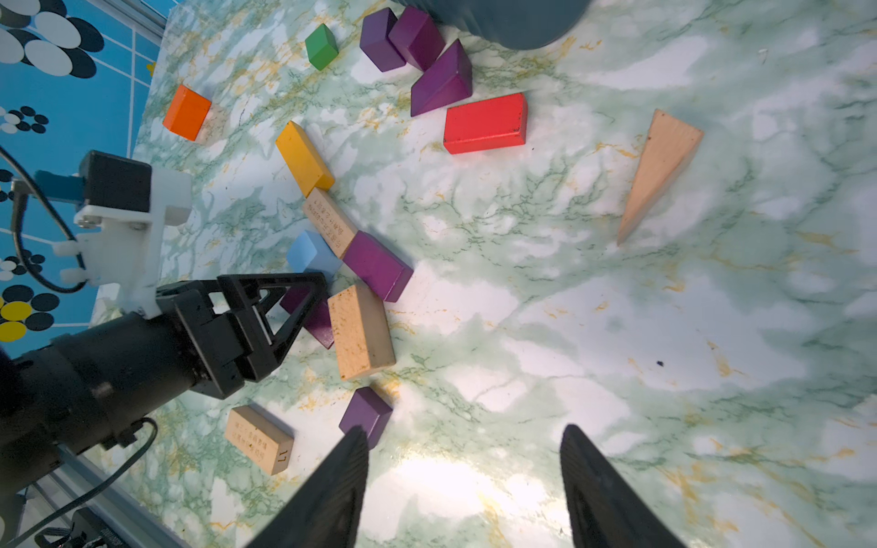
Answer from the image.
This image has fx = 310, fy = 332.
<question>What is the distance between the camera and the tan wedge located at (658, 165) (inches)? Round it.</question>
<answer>6</answer>
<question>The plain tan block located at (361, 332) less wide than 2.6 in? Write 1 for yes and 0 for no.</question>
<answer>1</answer>
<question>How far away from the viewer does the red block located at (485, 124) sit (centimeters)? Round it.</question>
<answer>22</answer>
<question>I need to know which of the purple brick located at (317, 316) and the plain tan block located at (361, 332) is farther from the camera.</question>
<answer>purple brick</answer>
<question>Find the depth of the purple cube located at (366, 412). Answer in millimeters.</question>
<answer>220</answer>
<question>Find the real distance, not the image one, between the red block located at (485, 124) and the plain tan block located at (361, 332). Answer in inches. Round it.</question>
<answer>6</answer>
